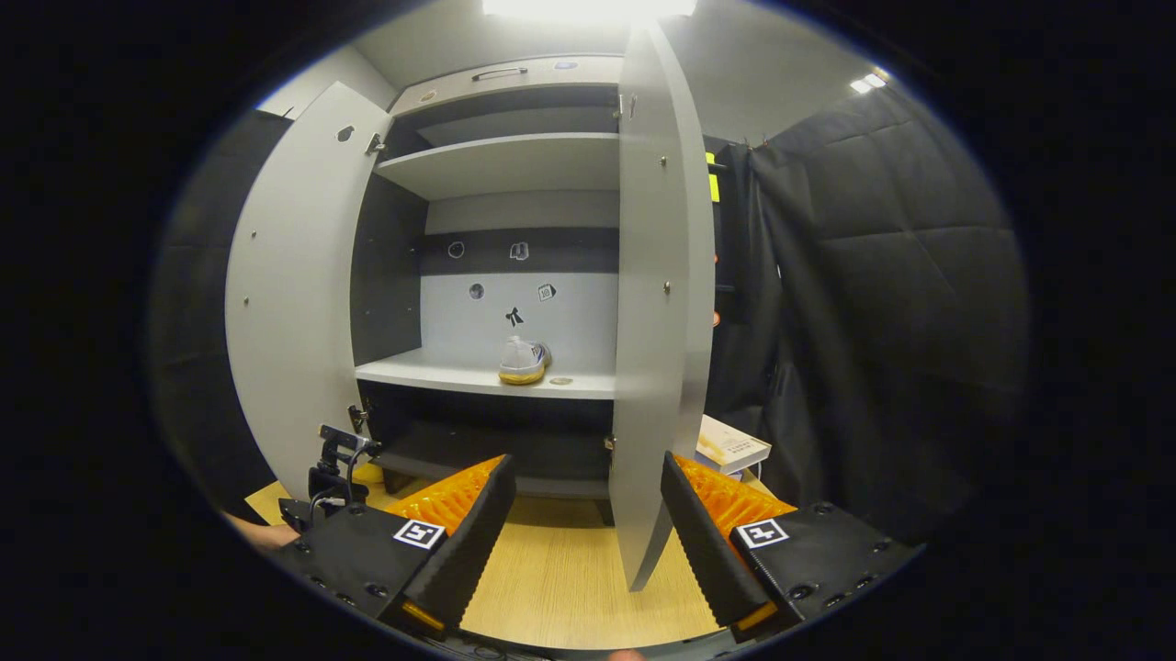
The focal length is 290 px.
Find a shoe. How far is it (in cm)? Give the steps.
Position in the image: (525, 364)
Opposite edges: (502, 357), (544, 368)
Size in pixels = √((544 - 502)² + (368 - 357)²) = 43 px
Real size ≈ 6.6 cm
Distance = focal length · real size / size in pixels = 290 · 6.6 / 43 = 44.5 cm
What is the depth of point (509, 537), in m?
0.389
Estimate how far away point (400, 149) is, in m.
0.390
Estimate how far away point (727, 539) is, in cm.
6.6
